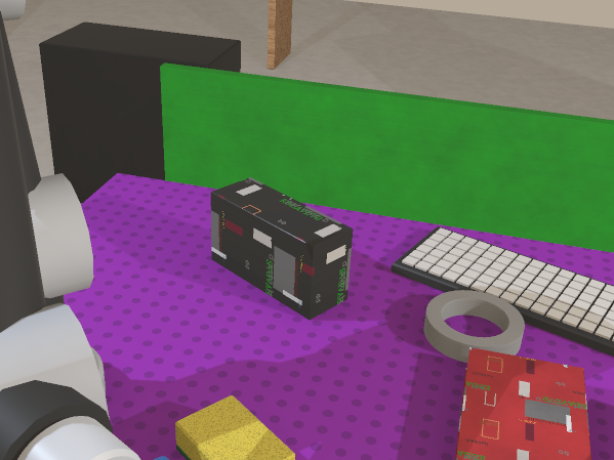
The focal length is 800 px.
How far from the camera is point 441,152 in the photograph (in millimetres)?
1301

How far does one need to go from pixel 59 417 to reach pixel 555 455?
450mm

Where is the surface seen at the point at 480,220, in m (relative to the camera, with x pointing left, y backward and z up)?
(-0.291, -1.340, 0.016)

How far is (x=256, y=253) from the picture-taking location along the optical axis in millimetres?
953

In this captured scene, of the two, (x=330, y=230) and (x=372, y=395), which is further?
(x=330, y=230)

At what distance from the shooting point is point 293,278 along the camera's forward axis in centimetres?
91.7

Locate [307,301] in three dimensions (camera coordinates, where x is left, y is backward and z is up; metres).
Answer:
(0.000, -0.913, -0.082)

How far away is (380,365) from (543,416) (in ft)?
0.587

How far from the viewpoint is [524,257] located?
103.6 cm

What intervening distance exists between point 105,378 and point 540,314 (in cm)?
49.5

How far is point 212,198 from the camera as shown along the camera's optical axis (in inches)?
38.67

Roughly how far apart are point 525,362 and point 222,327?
1.087 ft

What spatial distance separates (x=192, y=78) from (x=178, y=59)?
3.113 ft

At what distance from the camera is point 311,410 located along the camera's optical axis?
78.9 centimetres

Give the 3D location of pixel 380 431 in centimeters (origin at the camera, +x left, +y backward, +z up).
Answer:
(-7.1, -76.7, -19.4)

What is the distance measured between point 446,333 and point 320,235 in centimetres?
17.6

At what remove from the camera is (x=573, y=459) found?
0.709 metres

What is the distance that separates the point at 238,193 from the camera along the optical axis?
98.0 centimetres

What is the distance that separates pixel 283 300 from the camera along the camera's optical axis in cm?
94.5
